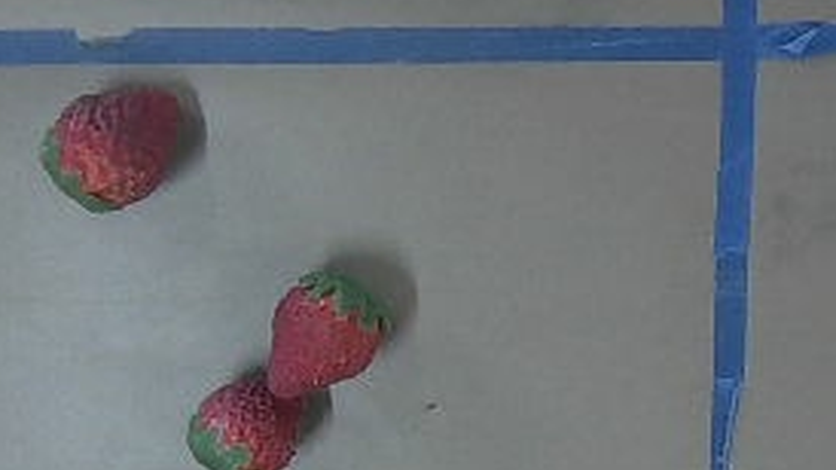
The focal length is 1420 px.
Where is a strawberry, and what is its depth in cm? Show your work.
Location: (111, 144)
Edges: (80, 204), (138, 86)
Apparent span = √((138 - 80)² + (204 - 86)²) = 131 px
True span ≈ 3.7 cm
Distance from the camera = focal length × true span / apparent span = 1420 × 3.7 / 131 = 40.1 cm
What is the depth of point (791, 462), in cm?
44.5
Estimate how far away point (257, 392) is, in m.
0.419
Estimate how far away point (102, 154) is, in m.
0.384
